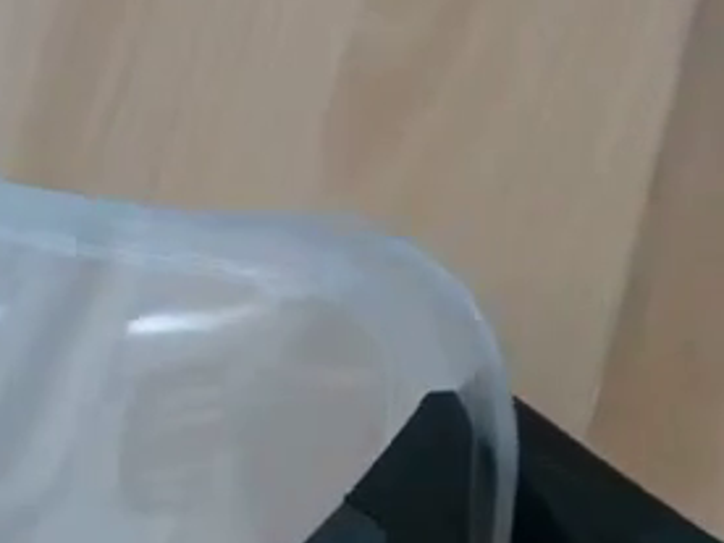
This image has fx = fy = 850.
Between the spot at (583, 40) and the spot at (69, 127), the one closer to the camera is the spot at (583, 40).
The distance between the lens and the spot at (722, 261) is 32.5cm.
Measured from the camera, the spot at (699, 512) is 31.7cm away.
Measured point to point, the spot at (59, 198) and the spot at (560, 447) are 18.1cm apart.
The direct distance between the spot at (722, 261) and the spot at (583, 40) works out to 15.7cm.
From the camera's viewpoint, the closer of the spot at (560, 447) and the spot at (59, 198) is the spot at (560, 447).
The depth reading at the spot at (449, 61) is 21.2cm.
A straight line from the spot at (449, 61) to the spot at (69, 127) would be 10.6cm long.
